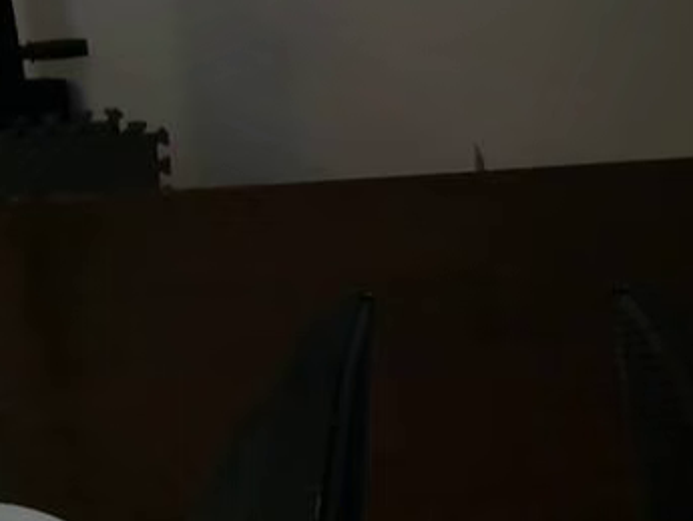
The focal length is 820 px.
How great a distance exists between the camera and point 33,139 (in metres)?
1.211

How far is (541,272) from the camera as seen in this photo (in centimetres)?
47.8

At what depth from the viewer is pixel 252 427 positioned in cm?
8.4

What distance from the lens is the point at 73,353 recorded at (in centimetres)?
41.0

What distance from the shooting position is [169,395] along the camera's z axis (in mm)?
379

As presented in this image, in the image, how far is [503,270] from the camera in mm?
480

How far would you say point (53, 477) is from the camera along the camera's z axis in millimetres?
336

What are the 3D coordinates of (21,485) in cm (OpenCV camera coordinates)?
(-12.5, 8.6, 33.3)

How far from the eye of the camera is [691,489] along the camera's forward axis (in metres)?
0.079

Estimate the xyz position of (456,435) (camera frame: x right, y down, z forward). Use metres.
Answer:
(0.048, 0.074, 0.354)

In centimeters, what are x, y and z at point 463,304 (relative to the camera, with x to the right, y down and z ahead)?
(6.4, 2.3, 44.6)

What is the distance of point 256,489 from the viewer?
0.073 metres
